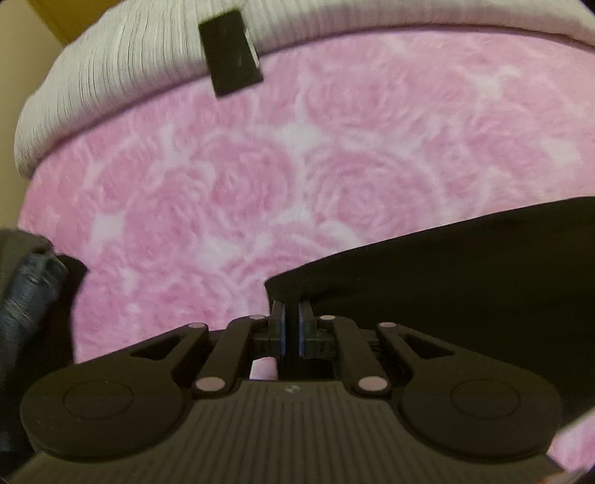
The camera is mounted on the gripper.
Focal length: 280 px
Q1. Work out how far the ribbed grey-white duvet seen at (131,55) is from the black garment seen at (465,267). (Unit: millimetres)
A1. 548 mm

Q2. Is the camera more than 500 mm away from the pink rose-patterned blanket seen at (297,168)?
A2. no

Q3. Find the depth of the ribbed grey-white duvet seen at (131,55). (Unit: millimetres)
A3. 333 mm

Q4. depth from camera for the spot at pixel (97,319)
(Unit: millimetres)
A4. 262 mm

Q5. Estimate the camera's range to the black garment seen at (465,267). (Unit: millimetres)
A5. 184 mm

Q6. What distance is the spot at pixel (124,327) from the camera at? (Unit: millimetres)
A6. 250 mm

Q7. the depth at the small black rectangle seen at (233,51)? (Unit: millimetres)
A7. 335 mm

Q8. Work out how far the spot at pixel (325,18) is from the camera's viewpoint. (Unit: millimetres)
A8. 320 mm

